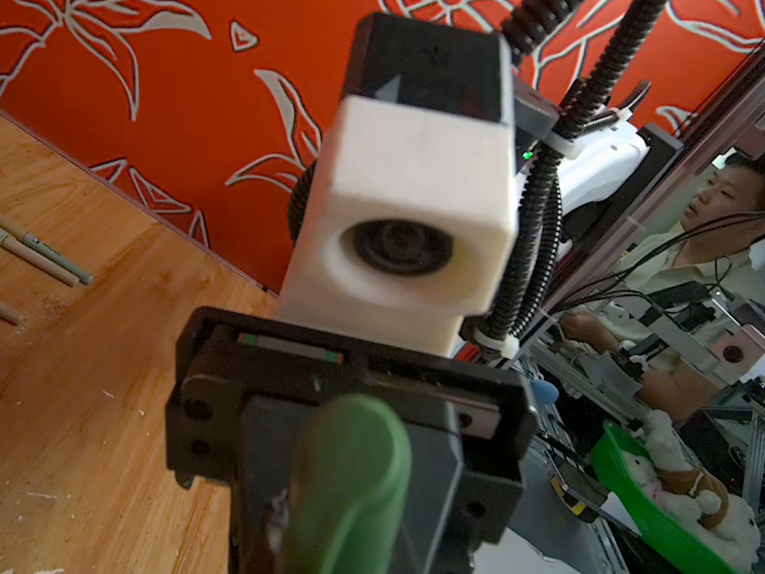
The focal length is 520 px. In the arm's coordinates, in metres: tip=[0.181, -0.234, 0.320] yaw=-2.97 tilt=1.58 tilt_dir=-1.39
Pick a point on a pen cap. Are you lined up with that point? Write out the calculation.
Pen cap: pixel (348, 507)
Spot straight below the gripper: below the image
Gap right in the image ~ -0.011 m
Gap up in the image ~ -0.017 m (measured parallel to the ground, though from here the point appears above the landing spot)
Image right, in the arm's axes = (cos(yaw), sin(yaw)) = (cos(-2.97), sin(-2.97)) = (-0.985, -0.171)
Image up, in the arm's axes = (-sin(yaw), cos(yaw)) = (0.171, -0.985)
Move = gap right * image right + gap up * image up = -0.011 * (-0.985, -0.171) + (-0.017) * (0.171, -0.985) = (0.008, 0.019) m
Target = tip + move = (0.181, -0.234) + (0.008, 0.019) = (0.189, -0.215) m
Length of the move = sqrt(0.008**2 + 0.019**2) = 0.021 m
Lined up (within 0.02 m)? 0.021 >= 0.02, so no
